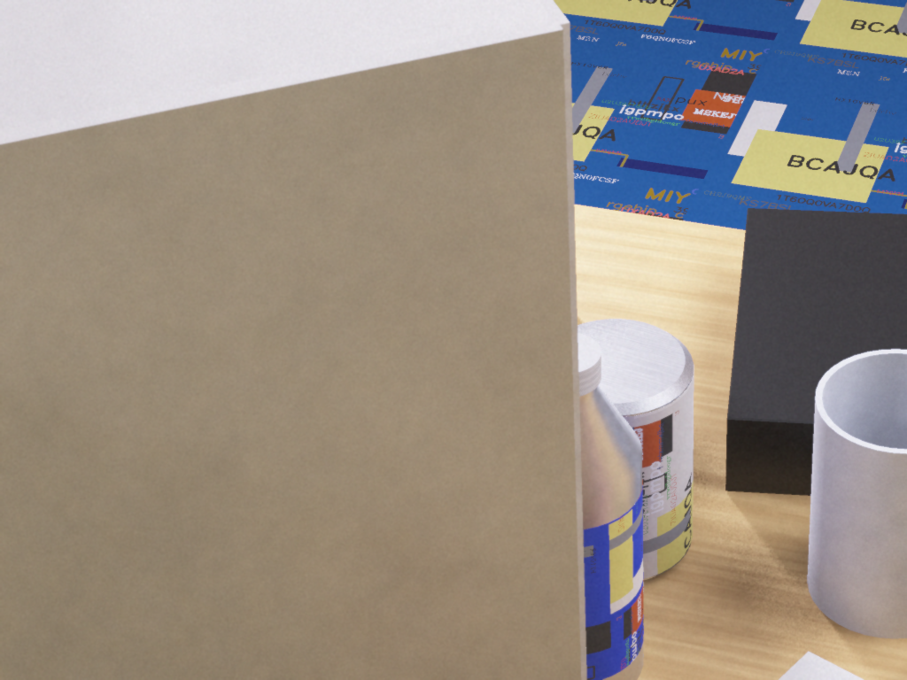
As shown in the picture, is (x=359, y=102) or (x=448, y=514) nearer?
(x=359, y=102)

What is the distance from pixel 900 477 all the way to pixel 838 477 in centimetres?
3.1

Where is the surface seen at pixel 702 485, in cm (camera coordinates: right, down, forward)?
(12.6, 7.3, 126.1)

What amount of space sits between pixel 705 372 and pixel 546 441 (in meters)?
0.52

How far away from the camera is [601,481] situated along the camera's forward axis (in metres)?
1.07

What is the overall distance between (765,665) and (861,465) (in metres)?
0.11

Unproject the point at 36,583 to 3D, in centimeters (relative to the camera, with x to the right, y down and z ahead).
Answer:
(-13.2, 7.7, 79.2)

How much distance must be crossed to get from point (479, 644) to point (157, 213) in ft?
0.72

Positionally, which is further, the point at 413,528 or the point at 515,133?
the point at 413,528

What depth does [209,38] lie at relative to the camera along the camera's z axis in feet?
2.44

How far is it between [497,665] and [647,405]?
0.29m

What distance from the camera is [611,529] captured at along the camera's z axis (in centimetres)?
108.3

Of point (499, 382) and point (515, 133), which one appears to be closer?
point (515, 133)

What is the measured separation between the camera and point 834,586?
1.16 metres

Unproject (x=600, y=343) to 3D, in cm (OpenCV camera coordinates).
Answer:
(6.9, 0.1, 117.8)

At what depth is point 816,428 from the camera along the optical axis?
1.14 m

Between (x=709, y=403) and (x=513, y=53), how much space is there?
602 mm

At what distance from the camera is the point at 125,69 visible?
73.2cm

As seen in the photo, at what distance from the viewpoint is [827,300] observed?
4.278 ft

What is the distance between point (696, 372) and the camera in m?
1.34

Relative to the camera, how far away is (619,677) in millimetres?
1137
